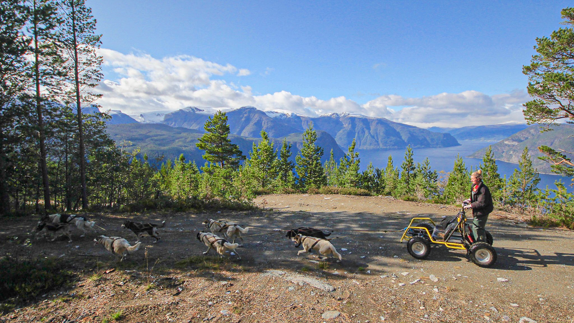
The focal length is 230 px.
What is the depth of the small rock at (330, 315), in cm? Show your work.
Edge pixels: (321, 315), (340, 314)
Physical size ≈ 32.2 cm
Size in pixels = √((340 - 321)² + (315 - 314)²) = 19 px
Depth = focal length × physical size / size in pixels = 230 × 32.2 / 19 = 389.8 cm
